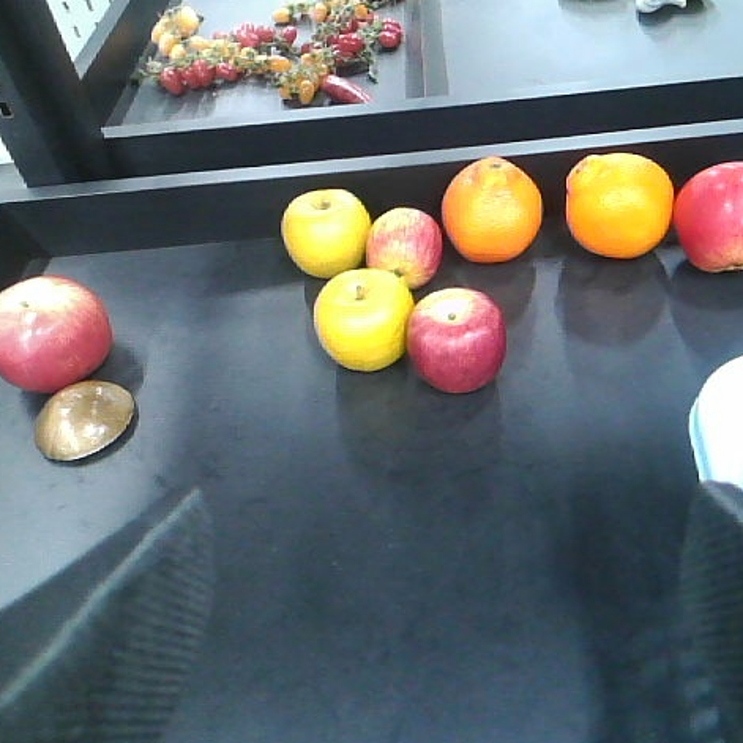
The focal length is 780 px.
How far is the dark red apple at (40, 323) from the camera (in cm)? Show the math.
True size ~ 8.7 cm
Endpoints: (20, 282), (70, 383)
Size in pixels = sqrt((70 - 20)**2 + (383 - 282)**2) = 113 px
Depth = focal length * true size / size in pixels = 780 * 8.7 / 113 = 60.1 cm
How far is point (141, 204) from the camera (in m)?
0.75
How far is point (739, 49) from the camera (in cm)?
98.1
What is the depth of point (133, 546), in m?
0.10
